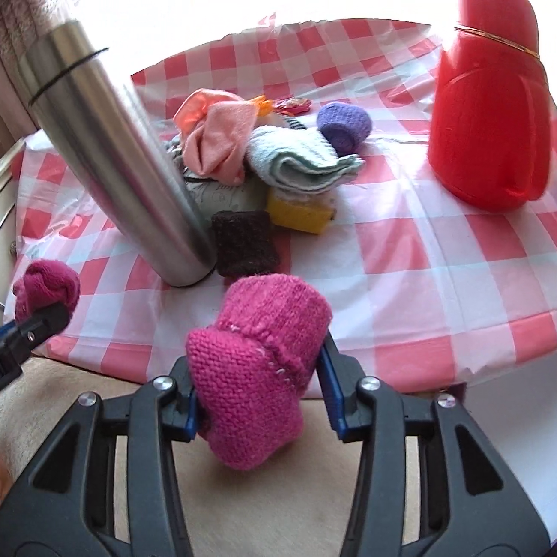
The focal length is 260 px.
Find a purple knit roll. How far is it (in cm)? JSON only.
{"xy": [343, 122], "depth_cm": 24.7}
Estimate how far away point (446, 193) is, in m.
0.21
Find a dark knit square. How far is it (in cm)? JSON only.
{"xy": [245, 249], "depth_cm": 18.8}
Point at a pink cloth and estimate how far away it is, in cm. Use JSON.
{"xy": [217, 137], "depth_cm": 19.2}
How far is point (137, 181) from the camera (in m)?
0.14
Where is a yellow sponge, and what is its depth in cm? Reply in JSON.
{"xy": [298, 212], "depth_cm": 20.2}
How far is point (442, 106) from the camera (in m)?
0.17
